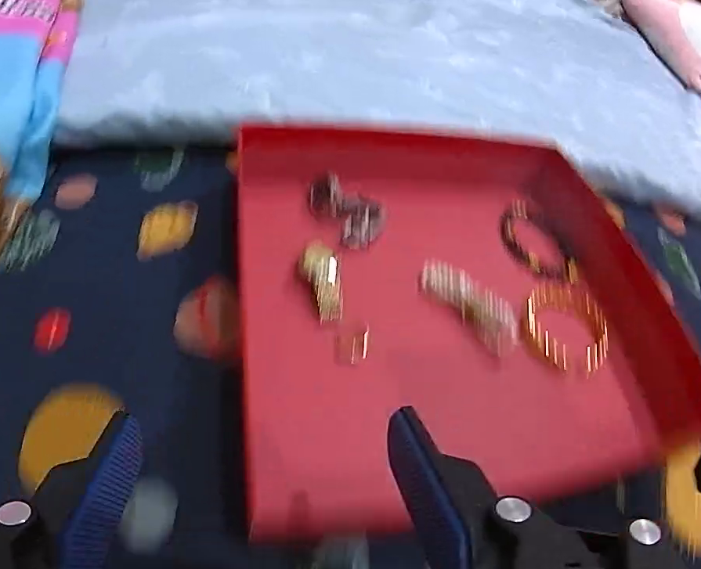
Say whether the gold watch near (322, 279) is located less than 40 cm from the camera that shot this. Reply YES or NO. YES
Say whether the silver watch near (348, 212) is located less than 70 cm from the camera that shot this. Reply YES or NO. YES
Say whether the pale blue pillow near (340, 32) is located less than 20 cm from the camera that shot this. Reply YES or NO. NO
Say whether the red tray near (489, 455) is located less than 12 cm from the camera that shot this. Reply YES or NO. NO
